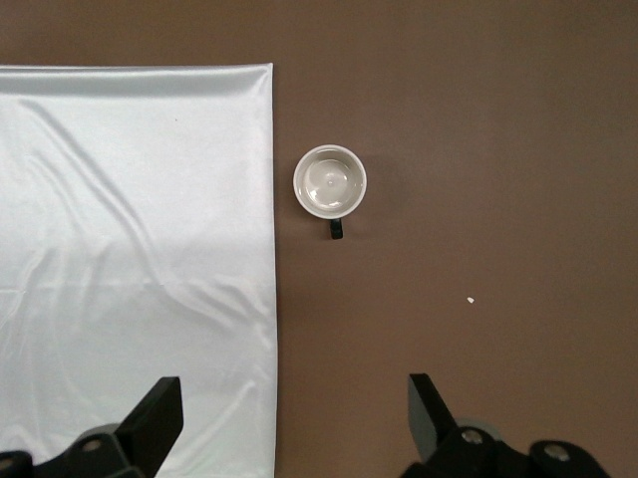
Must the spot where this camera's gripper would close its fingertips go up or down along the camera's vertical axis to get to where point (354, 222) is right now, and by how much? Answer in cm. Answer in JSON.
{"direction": "up", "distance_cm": 8.7}

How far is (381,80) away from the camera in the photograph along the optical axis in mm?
561

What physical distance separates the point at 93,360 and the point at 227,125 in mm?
440

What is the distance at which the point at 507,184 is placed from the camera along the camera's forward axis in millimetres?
571

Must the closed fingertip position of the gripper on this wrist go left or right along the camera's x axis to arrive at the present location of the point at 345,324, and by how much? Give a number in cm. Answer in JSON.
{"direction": "right", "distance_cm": 4.8}

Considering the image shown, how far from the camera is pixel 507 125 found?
56.1cm

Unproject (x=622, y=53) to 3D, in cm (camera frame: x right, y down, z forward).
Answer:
(42.7, -26.6, 54.3)

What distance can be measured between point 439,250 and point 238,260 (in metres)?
0.31

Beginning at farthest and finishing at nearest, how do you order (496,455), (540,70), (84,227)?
1. (84,227)
2. (540,70)
3. (496,455)

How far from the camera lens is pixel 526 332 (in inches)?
23.49

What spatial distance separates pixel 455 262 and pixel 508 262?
82 mm

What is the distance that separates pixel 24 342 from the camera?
0.63 metres

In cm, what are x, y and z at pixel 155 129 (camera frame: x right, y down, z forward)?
(-25.1, -16.7, 57.9)

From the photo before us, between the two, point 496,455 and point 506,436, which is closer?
point 496,455

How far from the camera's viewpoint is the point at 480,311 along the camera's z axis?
0.59 m

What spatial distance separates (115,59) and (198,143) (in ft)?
0.58

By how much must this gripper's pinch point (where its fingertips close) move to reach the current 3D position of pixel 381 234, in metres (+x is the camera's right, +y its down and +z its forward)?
(0.102, -0.069, 0.424)

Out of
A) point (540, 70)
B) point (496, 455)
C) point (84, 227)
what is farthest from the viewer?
point (84, 227)

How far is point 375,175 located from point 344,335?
252 millimetres

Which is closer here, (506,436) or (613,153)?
(613,153)

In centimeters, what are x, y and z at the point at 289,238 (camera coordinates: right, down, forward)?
(-4.9, -0.3, 59.4)

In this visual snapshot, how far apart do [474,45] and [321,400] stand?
589 mm

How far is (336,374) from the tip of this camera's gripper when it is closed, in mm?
481

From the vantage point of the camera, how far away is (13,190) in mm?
597

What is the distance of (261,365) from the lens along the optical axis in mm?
617

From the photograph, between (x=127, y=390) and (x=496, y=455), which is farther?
(x=127, y=390)

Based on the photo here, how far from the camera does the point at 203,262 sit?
23.66 inches
